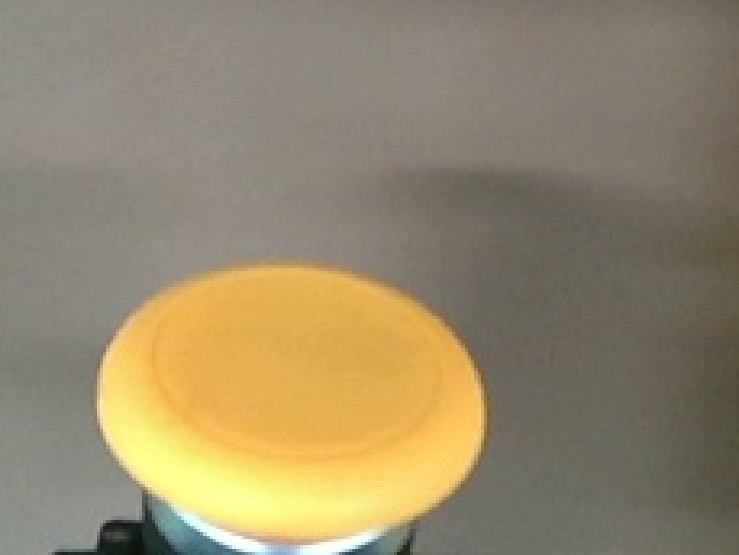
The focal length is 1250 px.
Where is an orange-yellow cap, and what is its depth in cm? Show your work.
Location: (292, 398)
Edge pixels: (98, 403), (482, 403)
Size in the image = 482 - 98 = 384 px
Real size ~ 3.9 cm
Depth = focal length * real size / size in the image = 1250 * 3.9 / 384 = 12.7 cm
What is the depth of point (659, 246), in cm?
19.4
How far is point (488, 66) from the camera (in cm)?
18.5
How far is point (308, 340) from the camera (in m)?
0.13
